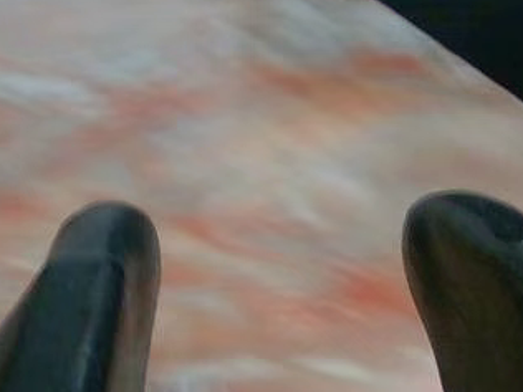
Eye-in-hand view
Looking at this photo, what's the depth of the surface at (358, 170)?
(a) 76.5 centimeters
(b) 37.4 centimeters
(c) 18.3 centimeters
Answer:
(b)
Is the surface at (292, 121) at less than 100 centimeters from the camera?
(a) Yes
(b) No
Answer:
(a)
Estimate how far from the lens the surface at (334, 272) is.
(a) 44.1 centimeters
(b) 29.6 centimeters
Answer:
(b)
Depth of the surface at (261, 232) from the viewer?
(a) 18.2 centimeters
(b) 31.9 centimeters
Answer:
(b)
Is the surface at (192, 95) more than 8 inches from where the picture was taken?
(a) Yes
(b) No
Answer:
(a)
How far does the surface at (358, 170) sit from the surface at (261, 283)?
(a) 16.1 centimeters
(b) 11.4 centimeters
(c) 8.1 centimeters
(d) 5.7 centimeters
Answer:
(b)
